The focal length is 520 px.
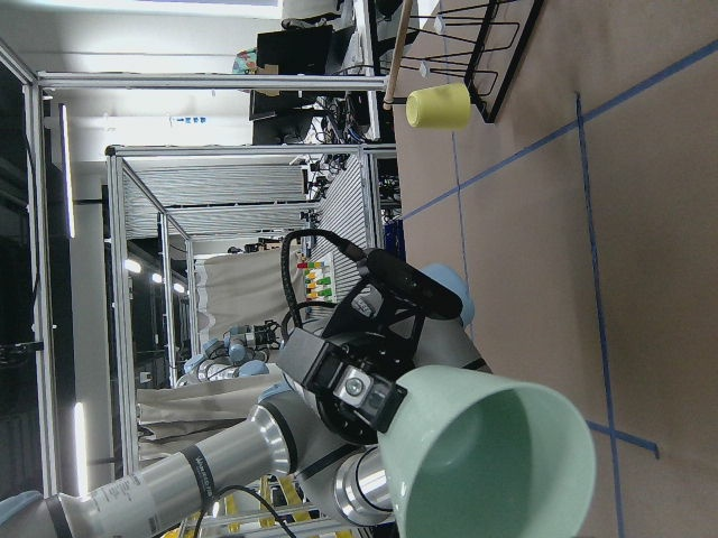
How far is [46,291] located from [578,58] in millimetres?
1218

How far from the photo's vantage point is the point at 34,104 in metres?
1.26

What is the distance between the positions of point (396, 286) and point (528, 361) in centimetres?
52.7

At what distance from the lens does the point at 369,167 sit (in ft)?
6.83

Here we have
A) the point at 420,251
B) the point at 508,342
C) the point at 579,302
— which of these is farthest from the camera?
the point at 420,251

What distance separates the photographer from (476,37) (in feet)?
3.06

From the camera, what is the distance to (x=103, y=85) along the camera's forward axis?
1.28 metres

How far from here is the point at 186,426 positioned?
181.5 centimetres

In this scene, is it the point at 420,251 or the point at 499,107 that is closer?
the point at 499,107

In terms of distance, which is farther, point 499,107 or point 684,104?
point 499,107

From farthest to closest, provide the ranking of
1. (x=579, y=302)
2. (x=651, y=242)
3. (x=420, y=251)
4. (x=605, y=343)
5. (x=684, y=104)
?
(x=420, y=251) > (x=579, y=302) > (x=605, y=343) > (x=651, y=242) > (x=684, y=104)

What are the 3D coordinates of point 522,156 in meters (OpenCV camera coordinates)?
(0.254, -0.175, 0.815)

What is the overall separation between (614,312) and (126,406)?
159.9 cm

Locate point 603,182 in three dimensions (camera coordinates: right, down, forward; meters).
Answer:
(0.298, -0.105, 0.636)

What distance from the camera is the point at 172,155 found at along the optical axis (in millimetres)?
1939

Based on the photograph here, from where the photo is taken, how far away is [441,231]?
3.866ft

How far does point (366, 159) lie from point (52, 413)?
54.38 inches

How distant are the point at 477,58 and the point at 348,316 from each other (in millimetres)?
691

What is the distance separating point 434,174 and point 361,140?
100.5 cm

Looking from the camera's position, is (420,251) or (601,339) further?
(420,251)

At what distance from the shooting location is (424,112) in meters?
0.81

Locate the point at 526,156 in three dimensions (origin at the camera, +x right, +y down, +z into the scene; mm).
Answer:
(258, -172, 804)

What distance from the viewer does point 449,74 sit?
3.325 feet
